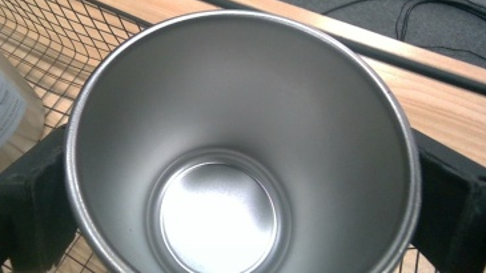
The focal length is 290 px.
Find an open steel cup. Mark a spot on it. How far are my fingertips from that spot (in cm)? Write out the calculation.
Where the fingertips would meet: pixel (227, 129), depth ≈ 11.2 cm
Open steel cup: pixel (243, 147), depth ≈ 11.1 cm
Ahead = object depth − fingertip depth = 11.1 − 11.2 = -0.1 cm
Right of the fingertips ≈ 0.6 cm
Down from the fingertips ≈ 0.7 cm
Distance = √(ahead² + right² + down²) = √((-0.1)² + 0.6² + 0.7²) = 0.9 cm
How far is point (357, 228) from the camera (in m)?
0.074
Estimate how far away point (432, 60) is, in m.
0.242
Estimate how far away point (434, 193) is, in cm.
6.7
